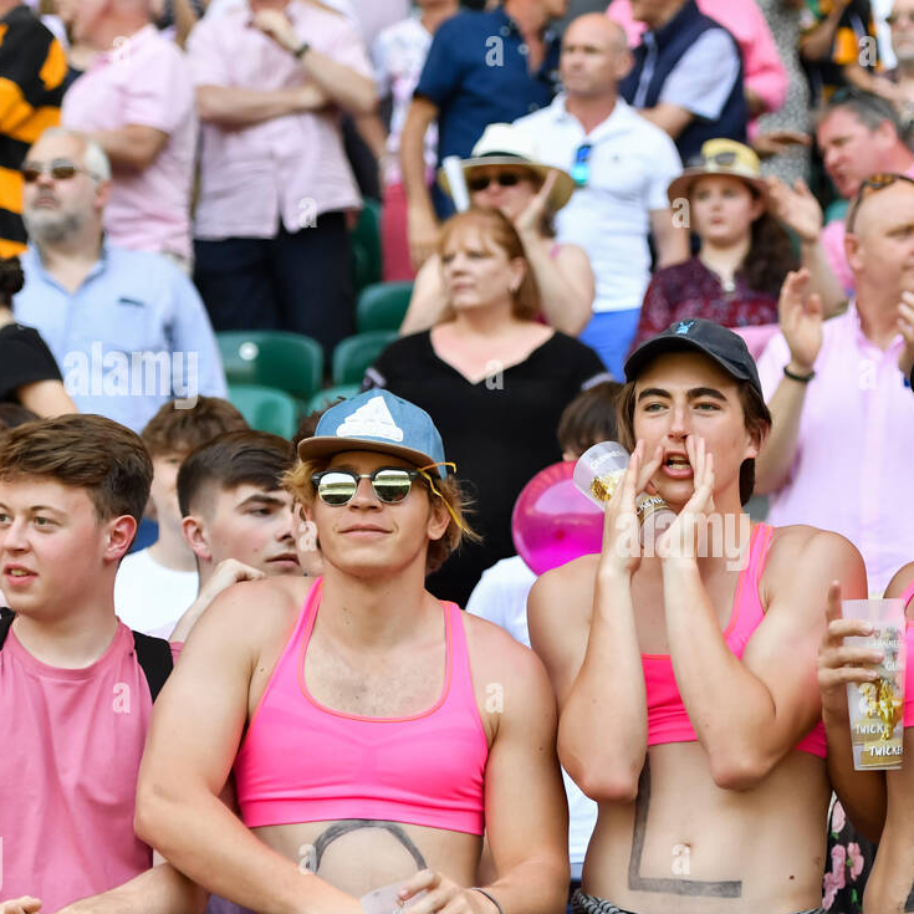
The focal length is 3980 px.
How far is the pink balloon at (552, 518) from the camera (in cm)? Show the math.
Edge pixels: (540, 471), (575, 559)
True size ≈ 21.5 cm
Size in pixels = √((575 - 540)² + (559 - 471)²) = 95 px
Distance from the camera = focal length × true size / size in pixels = 3980 × 21.5 / 95 = 900.7 cm
